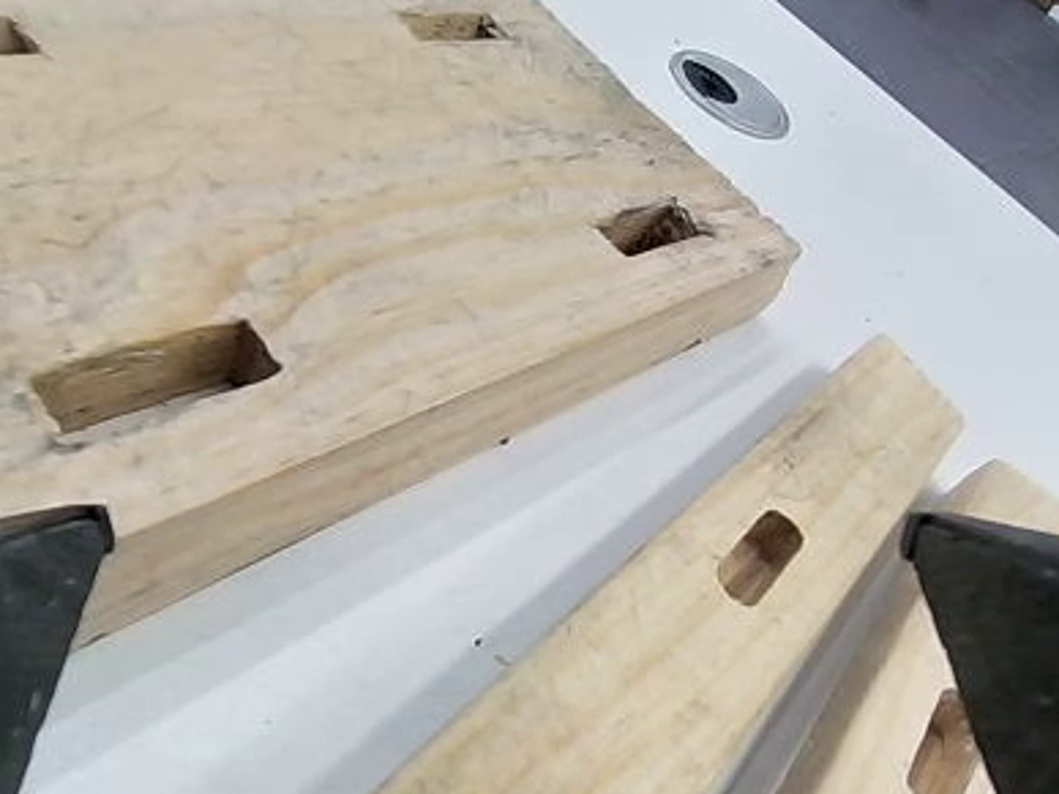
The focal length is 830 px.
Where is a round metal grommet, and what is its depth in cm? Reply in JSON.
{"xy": [713, 83], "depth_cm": 35.2}
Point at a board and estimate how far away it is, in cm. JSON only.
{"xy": [208, 255], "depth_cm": 14.9}
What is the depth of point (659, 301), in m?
0.20
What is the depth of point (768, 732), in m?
0.16
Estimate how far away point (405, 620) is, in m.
0.15
